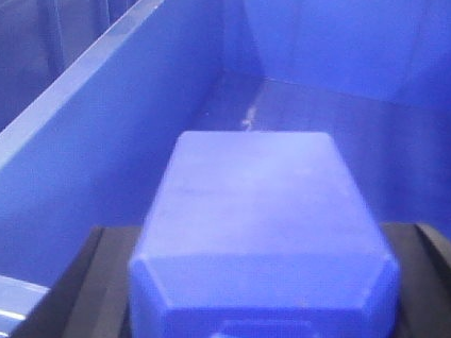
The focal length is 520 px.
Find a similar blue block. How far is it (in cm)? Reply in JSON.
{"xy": [260, 210], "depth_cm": 8.8}
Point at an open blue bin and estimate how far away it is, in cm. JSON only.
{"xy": [378, 19], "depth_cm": 56.9}
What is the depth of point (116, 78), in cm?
36.9
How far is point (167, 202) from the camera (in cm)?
8.9
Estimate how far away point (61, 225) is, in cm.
32.8
